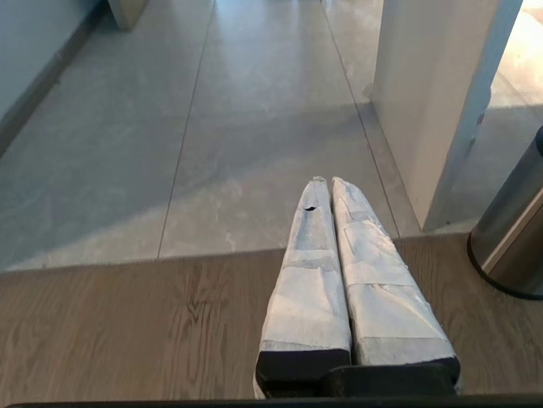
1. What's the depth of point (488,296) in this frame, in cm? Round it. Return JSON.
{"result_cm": 78}
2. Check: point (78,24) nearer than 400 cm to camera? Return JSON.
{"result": true}
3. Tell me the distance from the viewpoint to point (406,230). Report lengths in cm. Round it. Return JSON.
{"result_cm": 92}
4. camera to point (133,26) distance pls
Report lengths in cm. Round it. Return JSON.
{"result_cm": 193}
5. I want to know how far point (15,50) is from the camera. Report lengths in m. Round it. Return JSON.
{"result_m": 1.39}
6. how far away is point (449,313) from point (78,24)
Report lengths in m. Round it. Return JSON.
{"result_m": 1.99}
